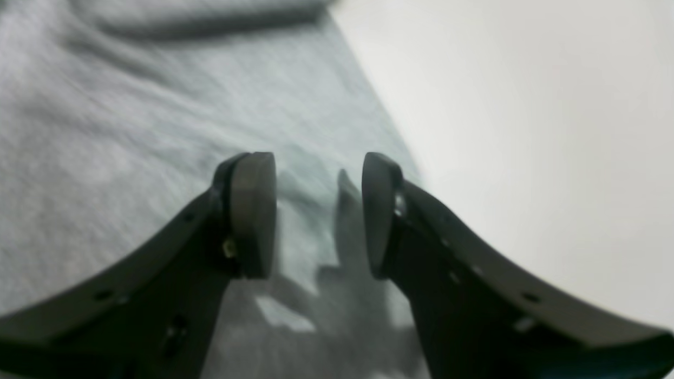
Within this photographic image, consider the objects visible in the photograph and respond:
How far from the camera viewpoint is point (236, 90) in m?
0.138

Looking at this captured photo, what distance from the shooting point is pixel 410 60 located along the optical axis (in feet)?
0.510

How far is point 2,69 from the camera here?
0.390ft

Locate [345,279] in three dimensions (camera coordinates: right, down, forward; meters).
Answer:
(0.004, 0.042, 0.141)

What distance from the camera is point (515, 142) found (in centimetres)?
16.2

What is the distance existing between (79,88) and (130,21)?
0.036 meters

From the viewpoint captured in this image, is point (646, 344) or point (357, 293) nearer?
point (646, 344)

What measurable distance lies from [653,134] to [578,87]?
2.38 inches

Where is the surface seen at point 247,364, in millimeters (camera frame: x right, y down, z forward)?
(-40, 78, 131)

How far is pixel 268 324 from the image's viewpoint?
0.133 meters

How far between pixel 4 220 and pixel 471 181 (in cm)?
20.9

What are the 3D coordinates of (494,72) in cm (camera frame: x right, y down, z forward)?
(8.7, -6.5, 16.4)

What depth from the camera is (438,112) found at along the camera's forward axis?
155 millimetres

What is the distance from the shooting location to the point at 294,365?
134mm

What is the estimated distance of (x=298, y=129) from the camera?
14.3cm

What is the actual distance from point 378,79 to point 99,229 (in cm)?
14.4

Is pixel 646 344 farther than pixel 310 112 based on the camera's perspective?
No

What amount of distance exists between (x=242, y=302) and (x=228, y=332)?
0.047 feet

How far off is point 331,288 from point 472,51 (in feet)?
0.479

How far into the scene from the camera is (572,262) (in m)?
0.165
